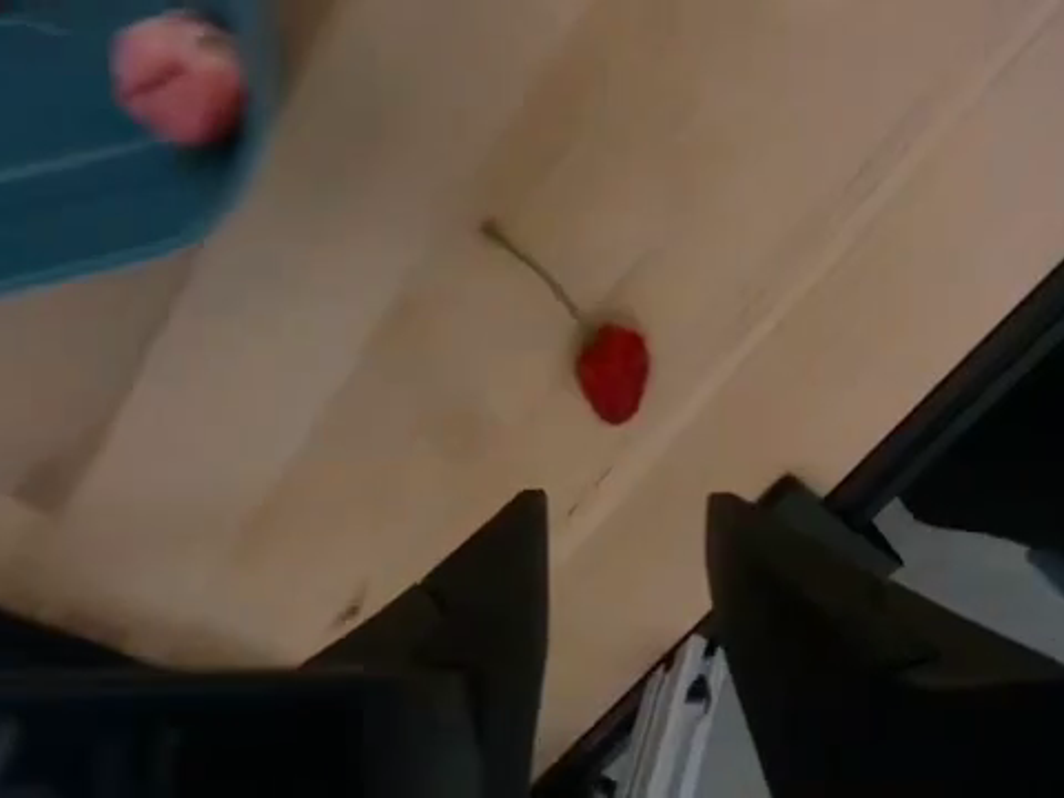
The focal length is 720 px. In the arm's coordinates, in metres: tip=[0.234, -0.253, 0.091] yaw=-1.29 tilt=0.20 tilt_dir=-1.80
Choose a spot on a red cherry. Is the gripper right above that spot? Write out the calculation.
Red cherry: pixel (612, 371)
Where the gripper would land: (539, 320)
Gap right in the image ≈ 0.019 m
Gap up in the image ≈ -0.013 m
Image right, in the arm's axes = (cos(yaw), sin(yaw)) = (cos(-1.29), sin(-1.29)) = (0.277, -0.961)
Image up, in the arm's axes = (-sin(yaw), cos(yaw)) = (0.961, 0.277)
Move = gap right × image right + gap up × image up = 0.019 × (0.277, -0.961) + (-0.013) × (0.961, 0.277) = (-0.007, -0.022) m
Target = tip + move = (0.234, -0.253) + (-0.007, -0.022) = (0.227, -0.275) m
Distance to move = √((-0.007)² + (-0.022)²) = 0.023 m
Lined up (within 0.02 m)? 0.023 ≥ 0.02, so no
